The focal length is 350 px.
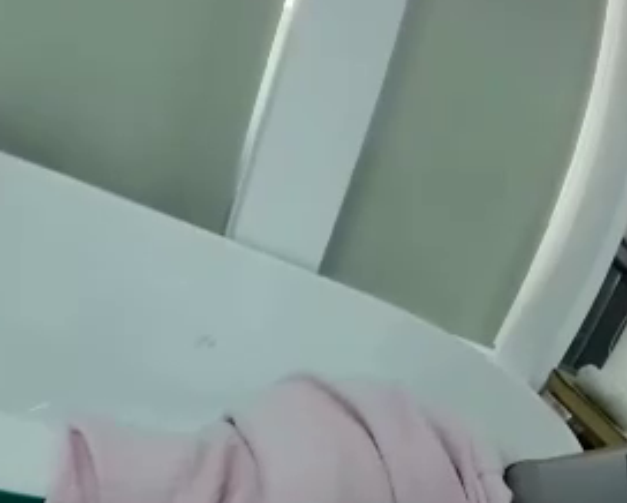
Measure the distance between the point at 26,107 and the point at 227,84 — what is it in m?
0.486

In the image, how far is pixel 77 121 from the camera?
2.380 feet

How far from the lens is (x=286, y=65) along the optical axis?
28.35 inches

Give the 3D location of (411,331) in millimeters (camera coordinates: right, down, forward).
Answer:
(230, 175, 808)

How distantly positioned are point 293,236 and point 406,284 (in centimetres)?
45.7

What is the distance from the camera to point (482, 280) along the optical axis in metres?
1.162

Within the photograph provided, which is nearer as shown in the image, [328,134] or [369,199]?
[328,134]

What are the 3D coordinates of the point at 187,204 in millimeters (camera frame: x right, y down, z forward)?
(-300, -126, 840)

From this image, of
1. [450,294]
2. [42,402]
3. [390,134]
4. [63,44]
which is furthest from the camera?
[450,294]

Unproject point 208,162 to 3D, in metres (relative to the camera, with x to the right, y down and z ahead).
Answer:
(-0.242, -0.222, 0.838)

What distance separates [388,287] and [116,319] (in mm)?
763

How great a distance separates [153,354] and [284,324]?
0.943 feet

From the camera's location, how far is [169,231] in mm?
657

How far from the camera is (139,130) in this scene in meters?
0.776

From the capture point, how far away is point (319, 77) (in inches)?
29.24

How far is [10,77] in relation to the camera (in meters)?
0.653

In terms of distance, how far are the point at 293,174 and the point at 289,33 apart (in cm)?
29.5

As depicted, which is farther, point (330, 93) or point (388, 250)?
point (388, 250)

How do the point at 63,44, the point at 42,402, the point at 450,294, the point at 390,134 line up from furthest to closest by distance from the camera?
the point at 450,294 > the point at 390,134 > the point at 63,44 > the point at 42,402

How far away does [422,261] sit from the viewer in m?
1.080

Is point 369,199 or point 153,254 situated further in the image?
point 369,199

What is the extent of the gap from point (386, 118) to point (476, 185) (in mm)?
342

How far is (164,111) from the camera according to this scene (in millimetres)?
786
